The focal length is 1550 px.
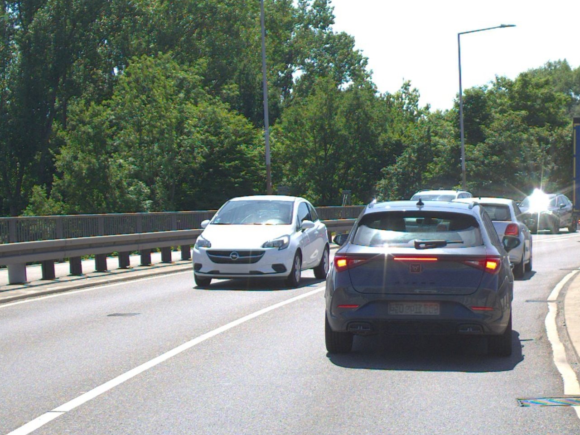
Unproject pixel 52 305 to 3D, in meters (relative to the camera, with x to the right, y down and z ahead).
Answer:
(-3.16, 1.17, 20.81)

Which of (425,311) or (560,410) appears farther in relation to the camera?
(425,311)

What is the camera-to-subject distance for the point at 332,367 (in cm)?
1359

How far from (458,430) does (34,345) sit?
6675 millimetres

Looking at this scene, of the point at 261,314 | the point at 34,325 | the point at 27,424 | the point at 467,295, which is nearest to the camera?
the point at 27,424

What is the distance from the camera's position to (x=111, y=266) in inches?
1116

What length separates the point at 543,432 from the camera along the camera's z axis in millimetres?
9767

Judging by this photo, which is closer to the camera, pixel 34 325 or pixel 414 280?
pixel 414 280

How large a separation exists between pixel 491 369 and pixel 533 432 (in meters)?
3.60

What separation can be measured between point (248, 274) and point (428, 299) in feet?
39.5

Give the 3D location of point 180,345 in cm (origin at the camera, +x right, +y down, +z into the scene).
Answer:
(-109, 125, 1541)

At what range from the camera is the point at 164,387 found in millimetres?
12137

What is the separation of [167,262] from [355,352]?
18.1 m

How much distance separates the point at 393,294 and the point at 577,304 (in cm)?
793

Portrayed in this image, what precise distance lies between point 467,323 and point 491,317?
26cm

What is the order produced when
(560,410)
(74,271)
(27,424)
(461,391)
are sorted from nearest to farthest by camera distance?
(27,424)
(560,410)
(461,391)
(74,271)

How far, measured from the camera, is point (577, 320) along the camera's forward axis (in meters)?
18.0

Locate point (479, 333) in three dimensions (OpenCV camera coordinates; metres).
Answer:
(1.60, 0.98, 13.10)

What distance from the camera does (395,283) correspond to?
13.2m

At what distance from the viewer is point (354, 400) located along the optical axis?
37.4ft

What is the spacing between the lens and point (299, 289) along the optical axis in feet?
79.5

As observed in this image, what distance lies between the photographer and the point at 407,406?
435 inches

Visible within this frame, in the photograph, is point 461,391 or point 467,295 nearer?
point 461,391
